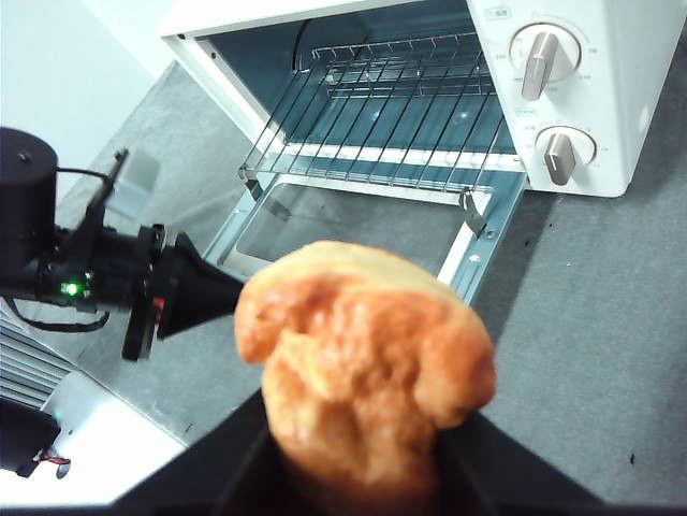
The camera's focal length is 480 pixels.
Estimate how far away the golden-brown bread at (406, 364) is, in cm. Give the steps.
True size ≈ 4.1 cm
Edges: (267, 421), (487, 332)
Apparent size = √((487 - 267)² + (421 - 332)²) = 237 px
Distance from the camera = focal length × true size / apparent size = 480 × 4.1 / 237 = 8.3 cm
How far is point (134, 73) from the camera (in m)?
1.41
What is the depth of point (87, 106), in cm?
135.5
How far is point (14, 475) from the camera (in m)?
0.51
